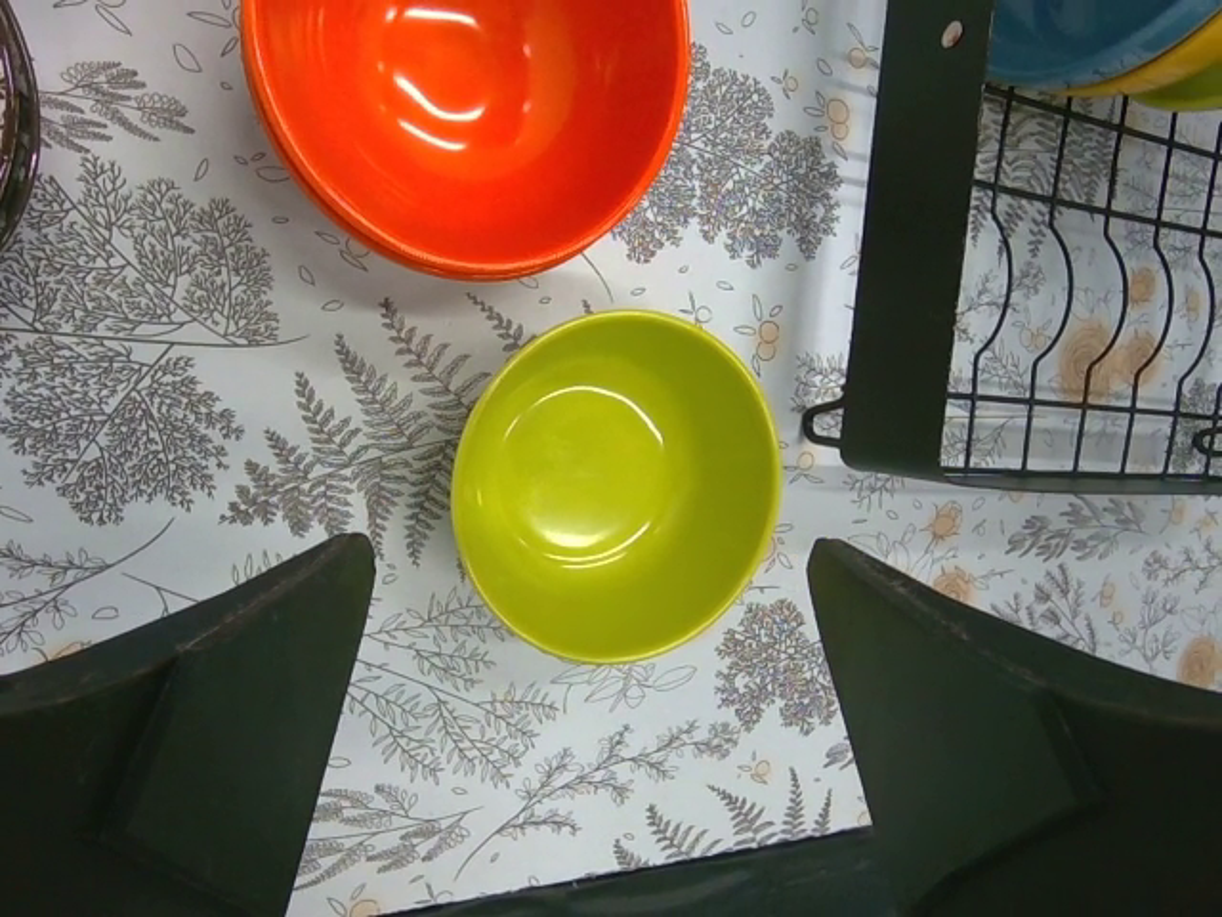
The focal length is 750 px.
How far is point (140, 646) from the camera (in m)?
0.090
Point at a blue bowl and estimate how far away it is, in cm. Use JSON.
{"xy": [1051, 42], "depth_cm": 26.5}
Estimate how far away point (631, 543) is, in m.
0.281
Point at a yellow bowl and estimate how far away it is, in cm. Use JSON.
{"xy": [617, 495], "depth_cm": 28.0}
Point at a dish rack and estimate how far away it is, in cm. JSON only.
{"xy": [1033, 344], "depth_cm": 36.5}
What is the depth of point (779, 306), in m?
0.308
